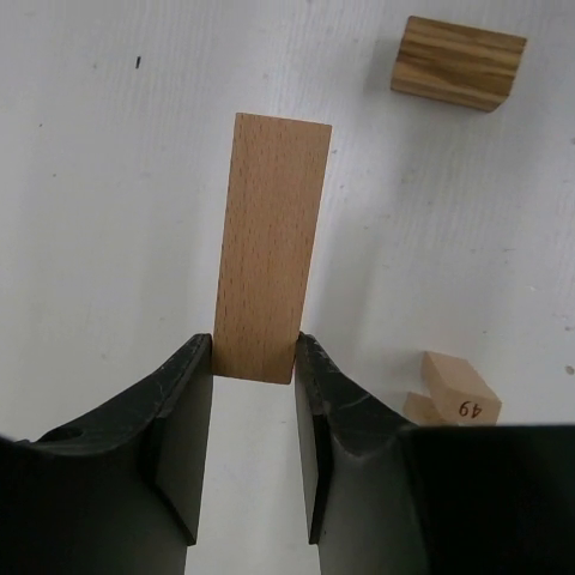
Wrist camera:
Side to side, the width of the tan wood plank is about 2.5 cm.
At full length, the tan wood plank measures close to 7.3 cm.
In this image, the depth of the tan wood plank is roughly 12.9 cm.
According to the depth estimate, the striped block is 23.6 cm from the camera.
